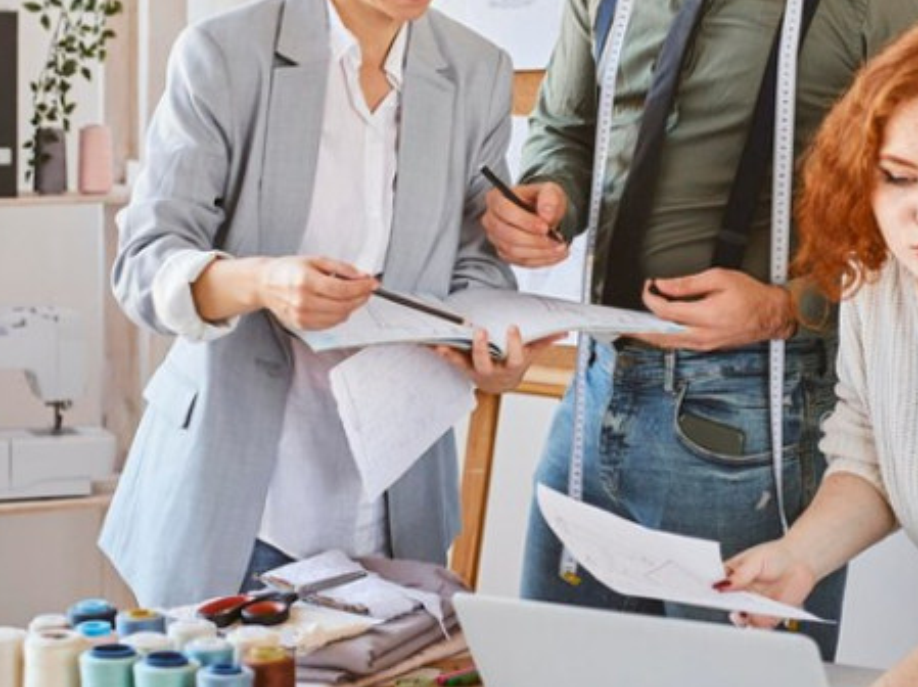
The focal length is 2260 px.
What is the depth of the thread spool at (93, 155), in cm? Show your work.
Edges: (95, 124), (95, 195)
Real size ≈ 12.2 cm
Apparent size = 195 - 124 = 71 px
Distance from the camera = focal length · real size / apparent size = 2260 · 12.2 / 71 = 388.3 cm
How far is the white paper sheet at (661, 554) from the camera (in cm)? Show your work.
Edges: (551, 530), (821, 618)
Real size ≈ 25.9 cm
Apparent size = √((821 - 551)² + (618 - 530)²) = 284 px
Distance from the camera = focal length · real size / apparent size = 2260 · 25.9 / 284 = 206.1 cm
